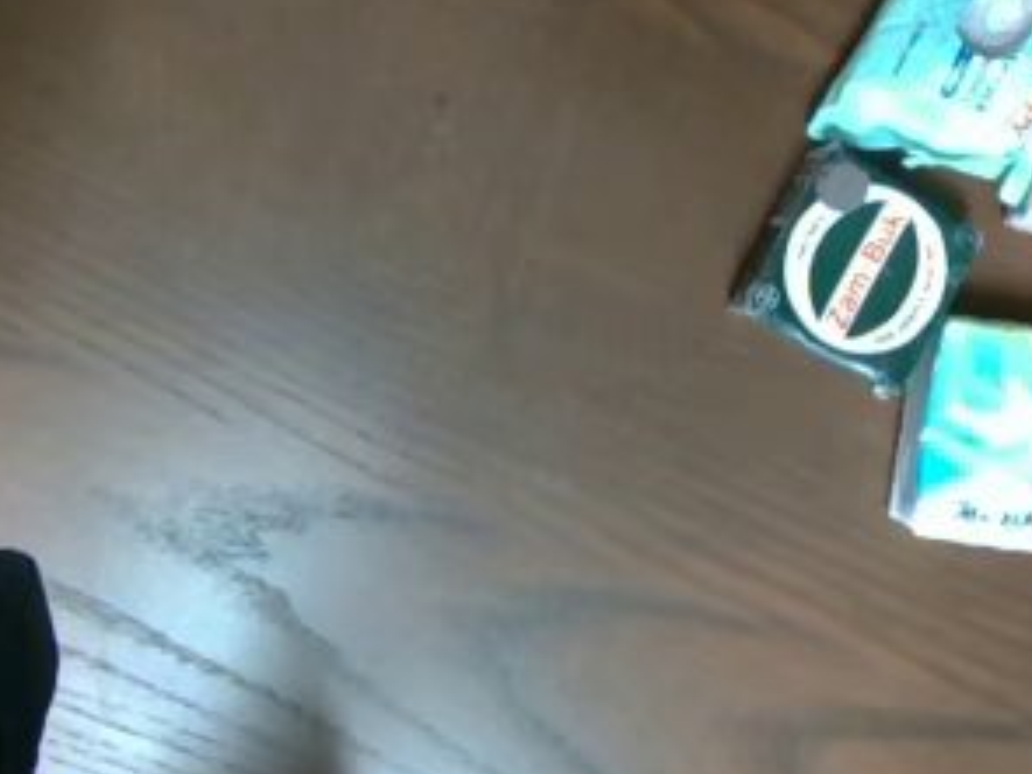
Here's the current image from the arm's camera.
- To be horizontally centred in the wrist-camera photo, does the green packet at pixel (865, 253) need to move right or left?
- left
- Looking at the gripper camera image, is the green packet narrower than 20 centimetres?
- yes
